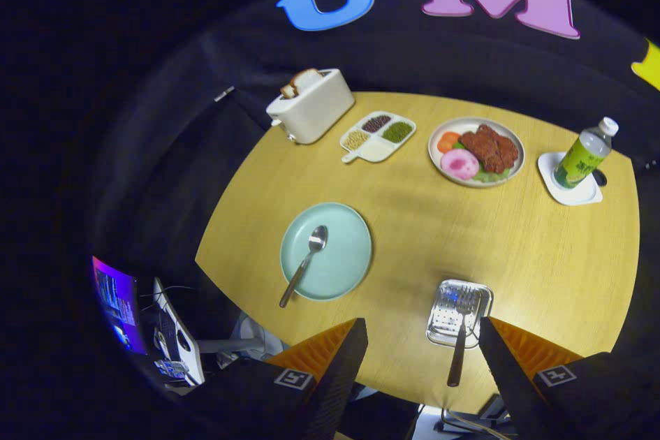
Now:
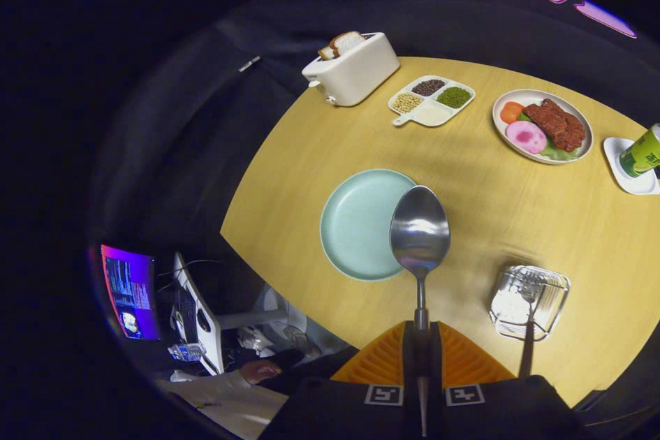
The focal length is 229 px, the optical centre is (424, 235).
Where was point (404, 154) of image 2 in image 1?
[351, 187]
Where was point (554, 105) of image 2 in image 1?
[488, 129]
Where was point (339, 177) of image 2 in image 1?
[296, 209]
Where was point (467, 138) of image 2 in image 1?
[406, 171]
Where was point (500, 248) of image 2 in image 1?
[437, 268]
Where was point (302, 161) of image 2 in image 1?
[266, 195]
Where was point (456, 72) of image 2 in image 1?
[402, 106]
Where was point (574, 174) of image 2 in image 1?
[506, 194]
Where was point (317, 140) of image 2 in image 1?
[279, 175]
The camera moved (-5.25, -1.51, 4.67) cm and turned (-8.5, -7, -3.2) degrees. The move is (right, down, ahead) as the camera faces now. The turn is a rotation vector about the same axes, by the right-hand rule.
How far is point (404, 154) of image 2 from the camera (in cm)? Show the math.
Same point in image 1: (351, 187)
Lens distortion: too large to triangulate
Depth by eye ~ 40.7 cm
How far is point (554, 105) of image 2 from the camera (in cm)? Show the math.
Same point in image 1: (488, 129)
Lens distortion: too large to triangulate
Depth by eye ~ 33.3 cm
